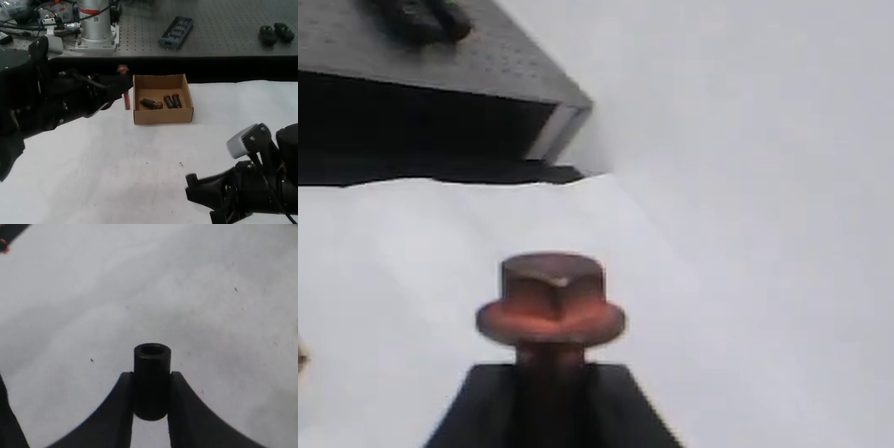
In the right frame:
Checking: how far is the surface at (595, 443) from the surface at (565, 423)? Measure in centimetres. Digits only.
1
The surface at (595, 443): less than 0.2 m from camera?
Yes
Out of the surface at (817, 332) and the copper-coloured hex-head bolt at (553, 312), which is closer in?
copper-coloured hex-head bolt at (553, 312)
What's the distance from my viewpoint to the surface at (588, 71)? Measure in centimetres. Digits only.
91
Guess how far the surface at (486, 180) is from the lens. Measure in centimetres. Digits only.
75
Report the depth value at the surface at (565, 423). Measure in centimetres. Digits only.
11
